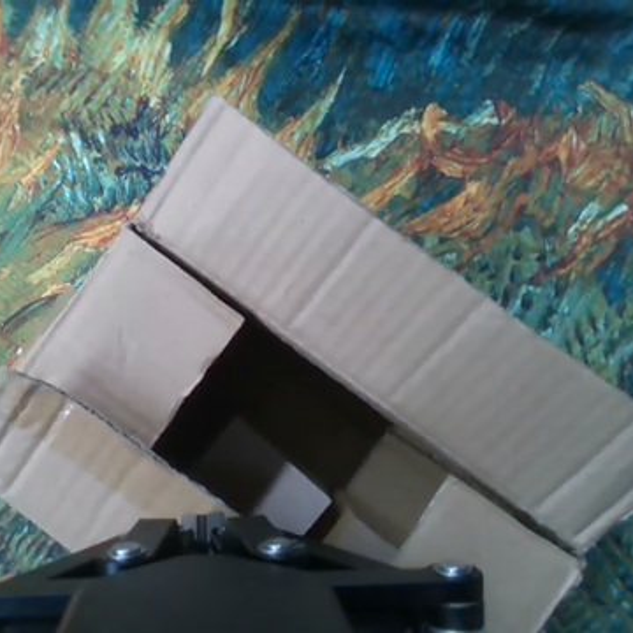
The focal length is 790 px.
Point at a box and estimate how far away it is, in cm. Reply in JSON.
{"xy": [264, 324], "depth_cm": 28.6}
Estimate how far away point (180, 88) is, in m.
0.434
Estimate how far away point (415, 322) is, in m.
0.270
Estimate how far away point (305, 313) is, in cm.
27.9
